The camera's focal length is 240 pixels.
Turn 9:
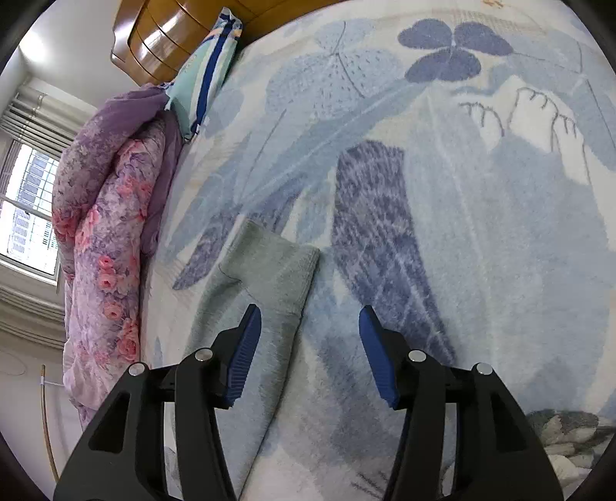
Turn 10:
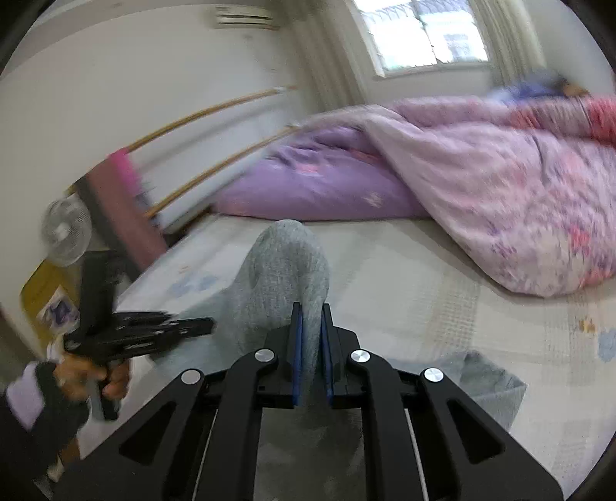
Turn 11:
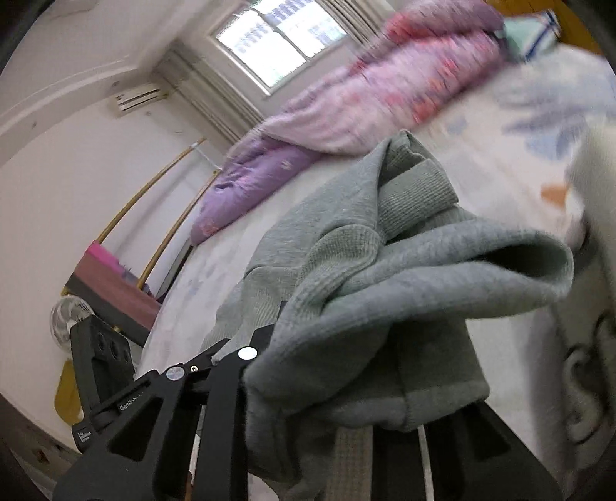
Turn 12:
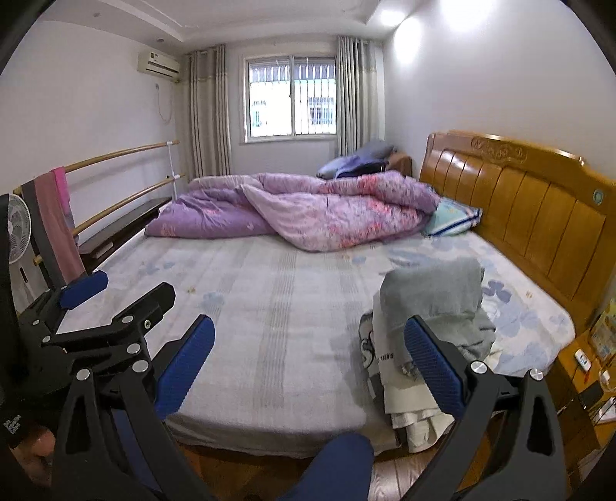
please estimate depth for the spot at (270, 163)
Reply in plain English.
Roughly 3237 millimeters.
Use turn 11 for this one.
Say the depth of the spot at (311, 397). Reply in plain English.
The depth is 63 millimeters.
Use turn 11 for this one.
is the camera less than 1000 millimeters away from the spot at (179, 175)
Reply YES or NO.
NO
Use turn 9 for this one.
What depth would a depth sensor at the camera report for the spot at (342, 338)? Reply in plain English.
About 162 millimeters from the camera.
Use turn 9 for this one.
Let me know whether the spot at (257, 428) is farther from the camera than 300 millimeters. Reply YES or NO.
NO
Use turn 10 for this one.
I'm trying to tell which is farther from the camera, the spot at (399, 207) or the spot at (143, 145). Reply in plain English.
I'd go with the spot at (143, 145).
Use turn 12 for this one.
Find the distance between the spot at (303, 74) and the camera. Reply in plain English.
About 2802 millimeters from the camera.
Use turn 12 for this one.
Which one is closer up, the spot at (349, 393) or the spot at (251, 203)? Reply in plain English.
It's the spot at (349, 393).
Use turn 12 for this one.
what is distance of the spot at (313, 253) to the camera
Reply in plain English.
Estimated at 1020 millimeters.
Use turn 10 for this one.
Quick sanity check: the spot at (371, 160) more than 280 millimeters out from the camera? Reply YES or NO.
YES
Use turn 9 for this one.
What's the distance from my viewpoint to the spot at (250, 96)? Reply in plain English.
Maybe 364 millimeters.
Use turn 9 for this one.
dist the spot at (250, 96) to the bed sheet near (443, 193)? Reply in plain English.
387 millimeters
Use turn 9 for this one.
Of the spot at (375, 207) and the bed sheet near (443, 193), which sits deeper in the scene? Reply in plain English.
The spot at (375, 207), it's more distant.
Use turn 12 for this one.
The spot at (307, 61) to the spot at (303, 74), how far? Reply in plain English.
Roughly 244 millimeters.
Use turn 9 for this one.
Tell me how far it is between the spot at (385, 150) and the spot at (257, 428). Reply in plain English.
Roughly 271 millimeters in a straight line.
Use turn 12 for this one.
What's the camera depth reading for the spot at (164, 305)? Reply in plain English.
Its depth is about 128 millimeters.
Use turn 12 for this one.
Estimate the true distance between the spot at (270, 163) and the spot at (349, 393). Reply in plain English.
My estimate is 3266 millimeters.
